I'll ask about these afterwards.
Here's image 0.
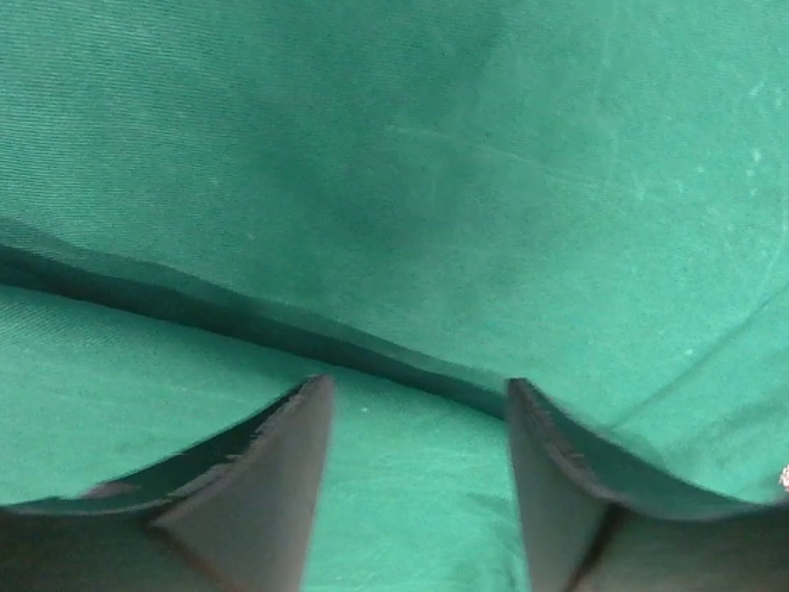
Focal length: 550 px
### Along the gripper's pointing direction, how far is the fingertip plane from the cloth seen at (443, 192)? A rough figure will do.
About 3 centimetres.

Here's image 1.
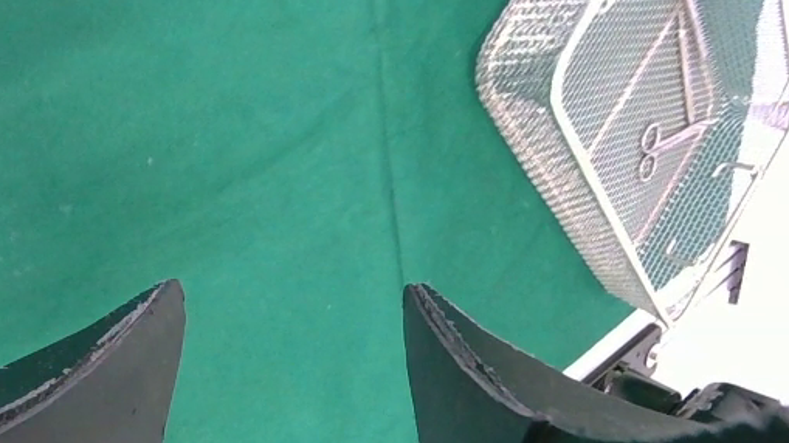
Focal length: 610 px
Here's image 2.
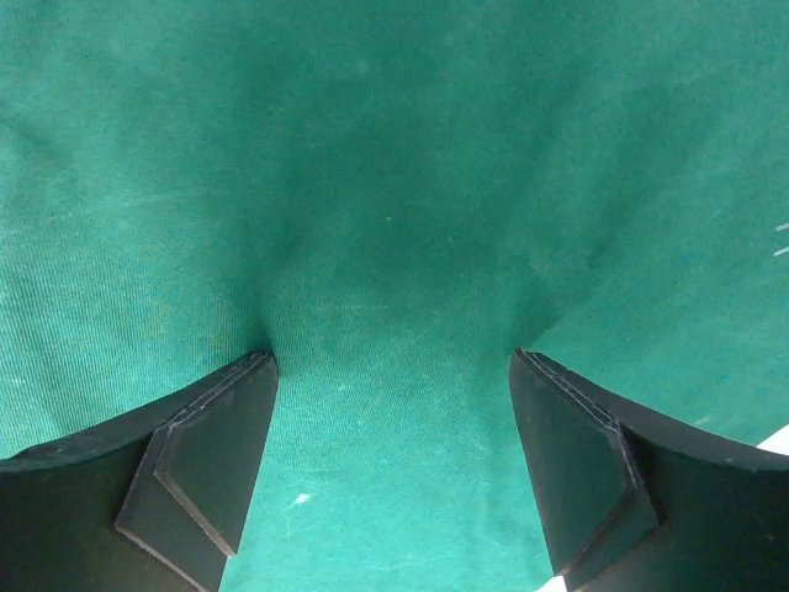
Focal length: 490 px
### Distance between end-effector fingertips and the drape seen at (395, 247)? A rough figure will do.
Approximately 4 centimetres.

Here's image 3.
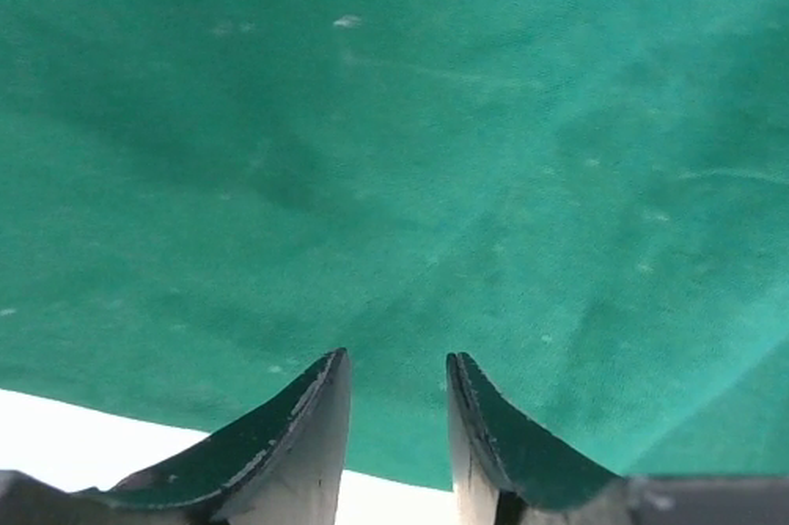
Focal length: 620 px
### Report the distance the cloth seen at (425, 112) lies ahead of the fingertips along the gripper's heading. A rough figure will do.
6 centimetres ahead.

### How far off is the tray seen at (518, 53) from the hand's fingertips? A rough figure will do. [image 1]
About 26 centimetres.

